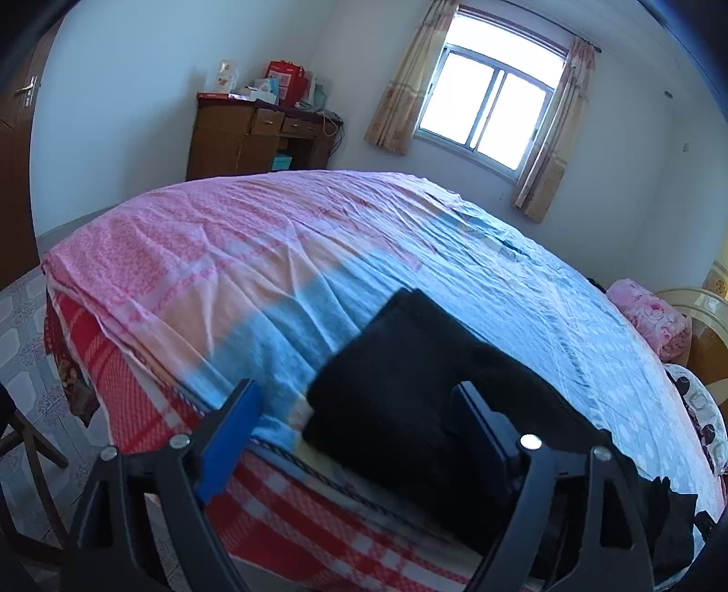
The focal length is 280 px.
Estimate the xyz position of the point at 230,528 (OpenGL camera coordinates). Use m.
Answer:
(-0.046, -0.079, -0.071)

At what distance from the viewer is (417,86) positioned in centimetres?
164.0

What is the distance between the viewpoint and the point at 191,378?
0.10 meters

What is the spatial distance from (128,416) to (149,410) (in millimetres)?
11

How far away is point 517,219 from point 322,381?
2.37 m

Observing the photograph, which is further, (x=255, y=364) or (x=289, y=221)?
(x=289, y=221)

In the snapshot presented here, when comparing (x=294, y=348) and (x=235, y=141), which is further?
(x=235, y=141)

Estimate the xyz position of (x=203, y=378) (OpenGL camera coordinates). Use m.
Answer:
(-0.066, -0.029, -0.106)

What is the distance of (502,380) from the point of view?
0.14 m

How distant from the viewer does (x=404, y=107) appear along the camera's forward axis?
1.75m

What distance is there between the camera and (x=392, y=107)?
1774 millimetres

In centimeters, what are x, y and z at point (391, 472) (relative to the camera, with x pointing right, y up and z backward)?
(1.3, -5.7, -8.7)

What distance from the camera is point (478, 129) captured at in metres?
1.77

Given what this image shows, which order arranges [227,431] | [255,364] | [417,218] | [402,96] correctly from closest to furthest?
[227,431]
[255,364]
[417,218]
[402,96]

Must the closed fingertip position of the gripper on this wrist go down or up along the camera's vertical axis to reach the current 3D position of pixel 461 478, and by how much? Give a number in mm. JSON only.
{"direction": "down", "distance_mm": 25}

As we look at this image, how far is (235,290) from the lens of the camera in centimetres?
15.4

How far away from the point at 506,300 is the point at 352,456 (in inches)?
13.44

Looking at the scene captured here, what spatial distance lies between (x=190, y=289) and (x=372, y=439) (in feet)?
0.42

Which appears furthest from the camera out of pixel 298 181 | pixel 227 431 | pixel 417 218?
pixel 417 218

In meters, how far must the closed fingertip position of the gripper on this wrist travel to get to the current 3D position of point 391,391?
0.03

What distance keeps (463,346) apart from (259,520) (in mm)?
131

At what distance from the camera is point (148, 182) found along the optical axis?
1.29m

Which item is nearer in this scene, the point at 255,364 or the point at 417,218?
the point at 255,364

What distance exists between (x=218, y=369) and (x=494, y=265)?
499 mm

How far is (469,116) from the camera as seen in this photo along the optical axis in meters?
1.76

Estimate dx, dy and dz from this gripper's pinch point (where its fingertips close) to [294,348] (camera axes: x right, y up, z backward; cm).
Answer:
(-3.1, 1.6, -0.9)

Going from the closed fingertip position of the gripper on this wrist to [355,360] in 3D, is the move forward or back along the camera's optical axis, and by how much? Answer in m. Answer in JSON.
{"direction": "back", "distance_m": 0.026}
